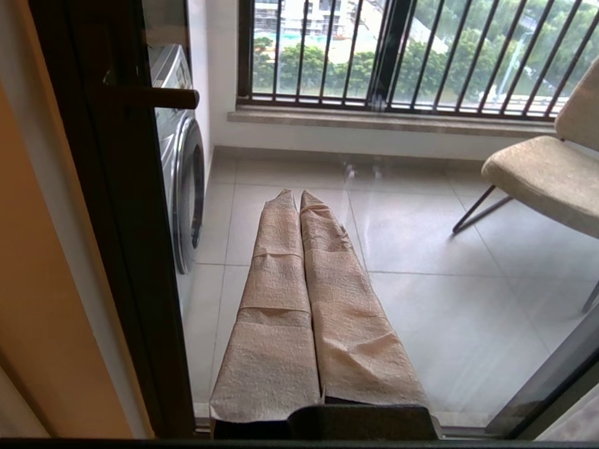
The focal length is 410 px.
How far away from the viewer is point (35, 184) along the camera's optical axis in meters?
0.432

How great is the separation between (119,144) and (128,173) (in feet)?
0.143

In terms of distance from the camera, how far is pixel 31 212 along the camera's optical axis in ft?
1.496

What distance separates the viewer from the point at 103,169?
0.521 m

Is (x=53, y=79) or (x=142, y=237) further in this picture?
(x=142, y=237)

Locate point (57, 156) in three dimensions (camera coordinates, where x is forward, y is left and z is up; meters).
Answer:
(0.477, 0.300, 0.084)

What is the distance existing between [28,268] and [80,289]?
7.4cm

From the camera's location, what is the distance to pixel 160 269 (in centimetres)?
65.1

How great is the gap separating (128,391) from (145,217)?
17.02 inches

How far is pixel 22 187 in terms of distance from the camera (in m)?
0.433

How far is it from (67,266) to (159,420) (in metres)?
0.631

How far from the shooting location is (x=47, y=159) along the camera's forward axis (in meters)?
0.451

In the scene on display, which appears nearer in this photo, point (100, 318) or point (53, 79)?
point (53, 79)

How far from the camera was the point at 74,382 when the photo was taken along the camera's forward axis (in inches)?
26.92

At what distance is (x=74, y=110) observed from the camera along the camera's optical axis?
0.461m

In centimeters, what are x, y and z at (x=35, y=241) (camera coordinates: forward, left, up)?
(48.2, 33.5, -2.2)

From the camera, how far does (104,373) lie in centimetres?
67.2

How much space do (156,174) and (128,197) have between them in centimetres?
6.3

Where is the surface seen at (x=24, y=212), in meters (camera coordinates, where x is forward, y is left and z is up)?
(0.455, 0.331, 0.014)

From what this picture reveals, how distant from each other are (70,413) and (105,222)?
45.4 centimetres
